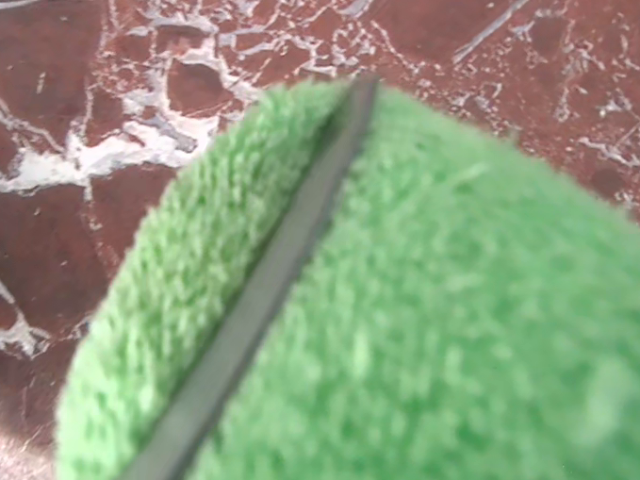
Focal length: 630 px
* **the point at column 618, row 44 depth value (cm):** 23.0
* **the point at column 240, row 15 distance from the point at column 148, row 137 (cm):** 5.8
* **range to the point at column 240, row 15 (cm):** 23.7
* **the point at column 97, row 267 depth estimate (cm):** 25.3
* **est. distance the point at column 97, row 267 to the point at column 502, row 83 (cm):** 17.0
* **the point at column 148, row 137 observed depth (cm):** 24.5
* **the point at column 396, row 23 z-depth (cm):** 23.4
